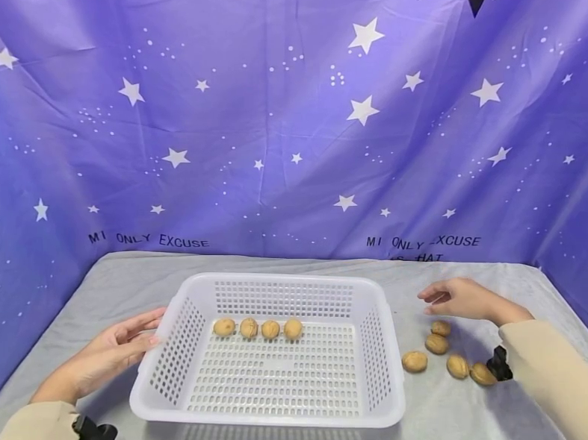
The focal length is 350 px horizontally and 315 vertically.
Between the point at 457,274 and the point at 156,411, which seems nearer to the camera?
the point at 156,411

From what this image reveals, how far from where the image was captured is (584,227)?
64.3 centimetres

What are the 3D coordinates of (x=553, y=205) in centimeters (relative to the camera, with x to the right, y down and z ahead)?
(53.9, -3.4, 69.1)

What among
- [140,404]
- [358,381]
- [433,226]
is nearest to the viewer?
[140,404]

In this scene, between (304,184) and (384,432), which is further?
(304,184)

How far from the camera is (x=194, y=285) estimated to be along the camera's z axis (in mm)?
615

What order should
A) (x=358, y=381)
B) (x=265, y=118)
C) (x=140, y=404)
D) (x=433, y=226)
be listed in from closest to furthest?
(x=140, y=404) → (x=358, y=381) → (x=265, y=118) → (x=433, y=226)

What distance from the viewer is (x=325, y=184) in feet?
2.135

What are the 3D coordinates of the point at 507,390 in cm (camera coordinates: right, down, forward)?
(33.8, 30.0, 52.8)

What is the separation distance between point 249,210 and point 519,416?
1.921ft

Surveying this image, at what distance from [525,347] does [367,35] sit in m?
0.523

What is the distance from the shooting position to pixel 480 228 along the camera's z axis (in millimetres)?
734

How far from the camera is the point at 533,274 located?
74.7 centimetres

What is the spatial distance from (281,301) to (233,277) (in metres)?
0.101

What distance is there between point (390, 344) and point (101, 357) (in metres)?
0.391

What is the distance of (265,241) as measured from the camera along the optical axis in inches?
30.67

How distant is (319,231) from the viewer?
0.745 meters

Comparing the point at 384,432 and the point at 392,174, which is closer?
the point at 384,432

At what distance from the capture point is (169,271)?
775mm

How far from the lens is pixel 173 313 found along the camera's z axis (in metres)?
0.558

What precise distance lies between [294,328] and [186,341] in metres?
0.179

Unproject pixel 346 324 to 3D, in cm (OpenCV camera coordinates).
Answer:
(9.9, 21.5, 63.9)

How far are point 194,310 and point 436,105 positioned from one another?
56.5cm
